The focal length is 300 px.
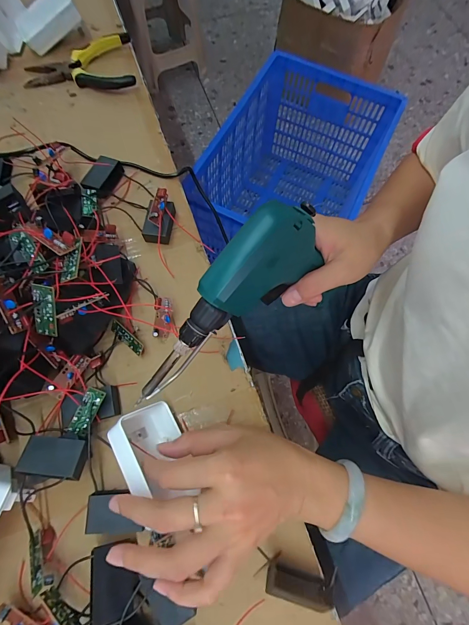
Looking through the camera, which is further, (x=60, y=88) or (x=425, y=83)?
(x=425, y=83)

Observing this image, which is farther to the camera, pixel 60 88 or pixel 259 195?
pixel 259 195

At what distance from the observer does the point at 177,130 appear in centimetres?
135.6

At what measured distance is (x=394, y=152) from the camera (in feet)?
4.55

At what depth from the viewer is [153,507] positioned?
0.20 metres

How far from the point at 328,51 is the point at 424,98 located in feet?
2.27

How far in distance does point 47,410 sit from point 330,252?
309 millimetres

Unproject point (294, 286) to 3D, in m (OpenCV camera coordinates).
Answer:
(0.051, -0.022, 0.255)

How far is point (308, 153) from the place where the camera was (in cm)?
127.1

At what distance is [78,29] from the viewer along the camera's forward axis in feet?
1.48

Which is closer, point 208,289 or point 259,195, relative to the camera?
point 208,289

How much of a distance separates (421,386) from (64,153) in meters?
0.46

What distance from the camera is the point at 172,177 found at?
1.269 feet

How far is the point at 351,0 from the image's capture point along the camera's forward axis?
3.927ft

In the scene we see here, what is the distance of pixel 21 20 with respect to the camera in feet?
1.48

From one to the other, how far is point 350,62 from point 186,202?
127.0 centimetres

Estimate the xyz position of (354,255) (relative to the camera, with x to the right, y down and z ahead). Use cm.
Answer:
(10.1, -4.8, 25.6)

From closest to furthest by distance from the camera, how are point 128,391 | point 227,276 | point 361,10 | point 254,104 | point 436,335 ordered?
point 227,276 → point 436,335 → point 128,391 → point 254,104 → point 361,10

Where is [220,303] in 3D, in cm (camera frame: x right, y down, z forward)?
(-1.0, -0.6, 20.7)

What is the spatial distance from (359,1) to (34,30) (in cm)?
135.9

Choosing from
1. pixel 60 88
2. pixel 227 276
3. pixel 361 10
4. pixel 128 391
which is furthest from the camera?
pixel 361 10

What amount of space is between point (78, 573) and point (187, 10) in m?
1.97

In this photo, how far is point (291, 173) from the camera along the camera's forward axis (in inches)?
53.00
